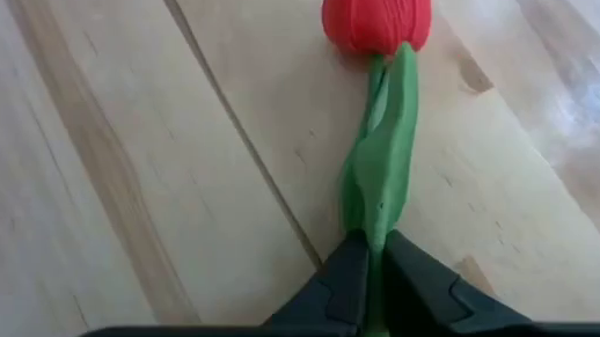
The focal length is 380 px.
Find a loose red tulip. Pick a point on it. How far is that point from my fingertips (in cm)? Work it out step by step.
Where the fingertips would meet: pixel (380, 249), depth ~ 10.9 cm
Loose red tulip: pixel (377, 8), depth ~ 11.0 cm
Ahead = object depth - fingertip depth = 11.0 - 10.9 = 0.1 cm
Right of the fingertips ~ -0.1 cm
Down from the fingertips ~ -7.0 cm
Straight-line distance = sqrt(ahead**2 + right**2 + down**2) = sqrt(0.1**2 + (-0.1)**2 + (-7.0)**2) = 7.0 cm
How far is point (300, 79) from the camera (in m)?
0.129
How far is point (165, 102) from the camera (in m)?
0.120
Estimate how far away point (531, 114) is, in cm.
13.8
